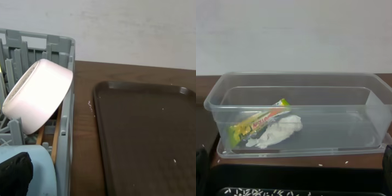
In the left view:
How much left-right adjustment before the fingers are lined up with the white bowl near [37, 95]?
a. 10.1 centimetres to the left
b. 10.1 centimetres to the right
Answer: a.
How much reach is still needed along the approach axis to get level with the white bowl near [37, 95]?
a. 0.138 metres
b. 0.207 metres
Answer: a.
